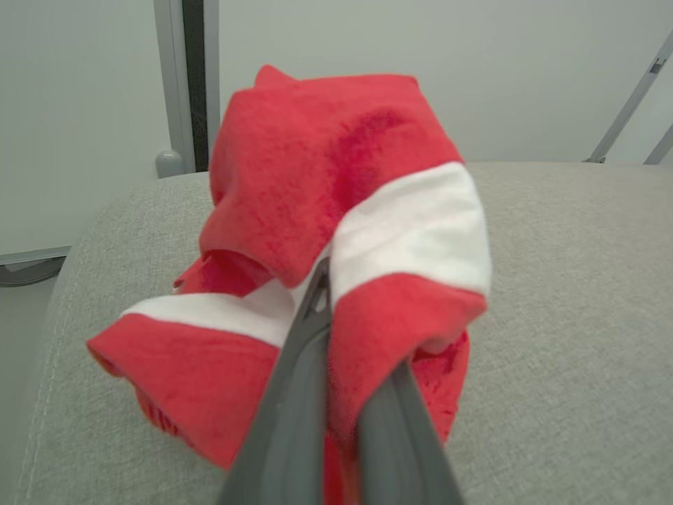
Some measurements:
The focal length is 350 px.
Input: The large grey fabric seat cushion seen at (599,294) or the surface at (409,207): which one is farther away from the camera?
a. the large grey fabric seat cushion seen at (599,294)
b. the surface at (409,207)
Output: a. the large grey fabric seat cushion seen at (599,294)
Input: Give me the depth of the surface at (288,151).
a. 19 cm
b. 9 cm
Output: b. 9 cm
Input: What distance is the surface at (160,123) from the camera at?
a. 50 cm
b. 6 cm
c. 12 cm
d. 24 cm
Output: a. 50 cm
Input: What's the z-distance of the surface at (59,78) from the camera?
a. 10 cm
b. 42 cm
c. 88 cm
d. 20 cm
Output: b. 42 cm
